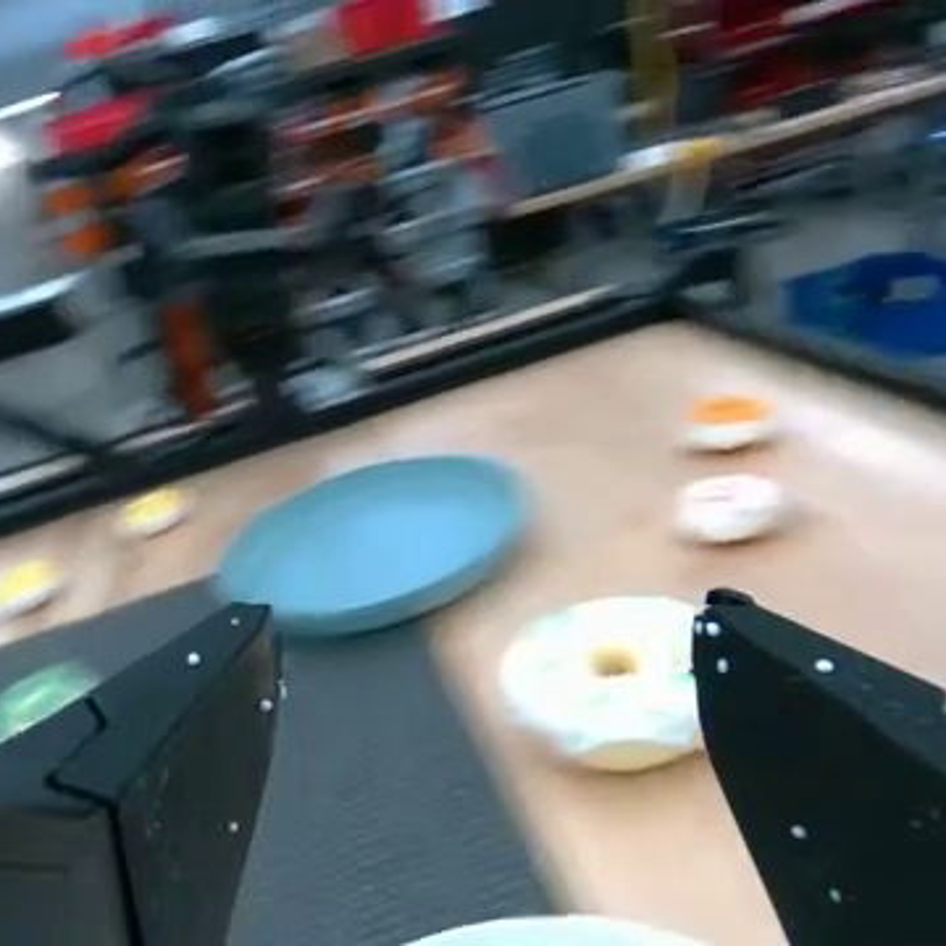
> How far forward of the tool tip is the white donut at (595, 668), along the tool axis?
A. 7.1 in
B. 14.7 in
A
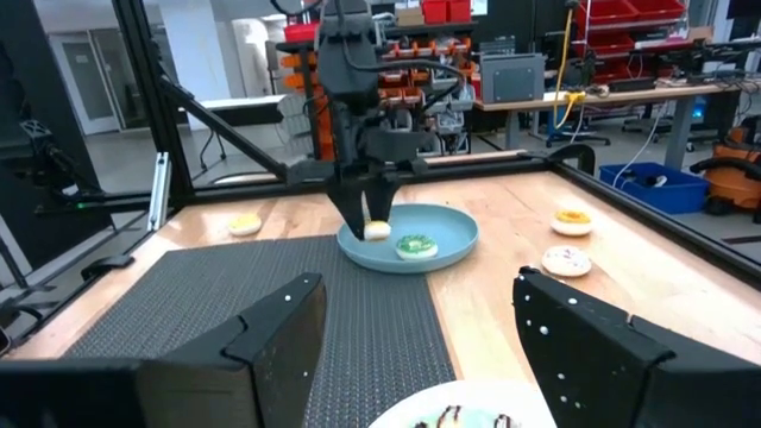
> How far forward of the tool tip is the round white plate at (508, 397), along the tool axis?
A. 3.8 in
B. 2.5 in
A
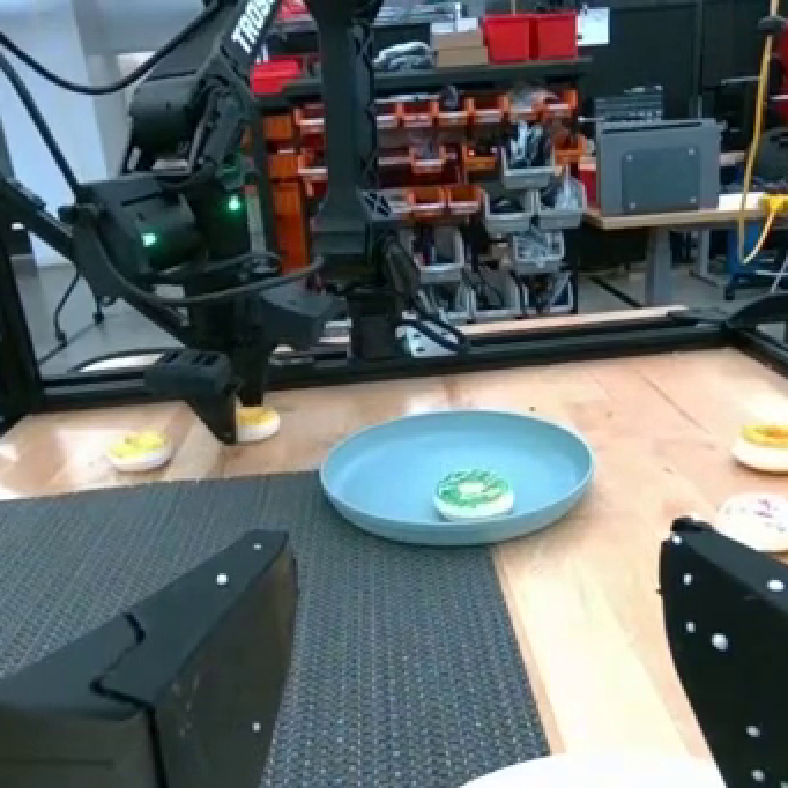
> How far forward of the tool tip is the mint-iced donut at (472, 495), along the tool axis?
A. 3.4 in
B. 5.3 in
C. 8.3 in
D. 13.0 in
D
